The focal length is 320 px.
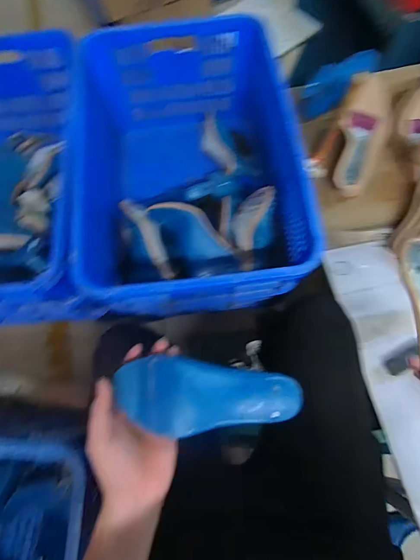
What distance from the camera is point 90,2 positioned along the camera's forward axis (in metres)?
1.96

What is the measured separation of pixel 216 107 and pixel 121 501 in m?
0.90

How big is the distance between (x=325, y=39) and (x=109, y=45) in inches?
34.08

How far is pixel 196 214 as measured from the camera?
2.308ft

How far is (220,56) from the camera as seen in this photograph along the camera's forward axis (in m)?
0.76

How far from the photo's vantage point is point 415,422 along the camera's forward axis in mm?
600

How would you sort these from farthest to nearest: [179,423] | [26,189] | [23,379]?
[23,379] → [26,189] → [179,423]

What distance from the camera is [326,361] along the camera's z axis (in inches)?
24.25

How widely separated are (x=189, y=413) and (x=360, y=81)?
58.0 cm

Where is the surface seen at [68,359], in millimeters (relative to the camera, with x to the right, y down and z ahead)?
(-632, 348, 1471)

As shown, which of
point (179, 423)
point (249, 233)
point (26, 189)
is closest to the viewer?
point (179, 423)

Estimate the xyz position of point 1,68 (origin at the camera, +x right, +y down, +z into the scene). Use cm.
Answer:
(-57.8, -58.8, 83.7)

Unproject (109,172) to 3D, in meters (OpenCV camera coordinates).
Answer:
(-0.294, -0.315, 0.910)

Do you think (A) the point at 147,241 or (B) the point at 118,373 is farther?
(A) the point at 147,241

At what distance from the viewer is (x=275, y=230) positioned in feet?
2.31

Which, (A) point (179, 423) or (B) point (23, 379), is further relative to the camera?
(B) point (23, 379)

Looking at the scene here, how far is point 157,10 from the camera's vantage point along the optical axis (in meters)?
1.52

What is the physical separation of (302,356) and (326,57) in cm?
116.1

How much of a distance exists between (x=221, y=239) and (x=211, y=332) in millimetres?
651

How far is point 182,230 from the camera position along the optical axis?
2.319ft

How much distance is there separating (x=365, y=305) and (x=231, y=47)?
26.61 inches

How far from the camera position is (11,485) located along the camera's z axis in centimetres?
86.2

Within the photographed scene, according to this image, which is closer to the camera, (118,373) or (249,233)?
(118,373)
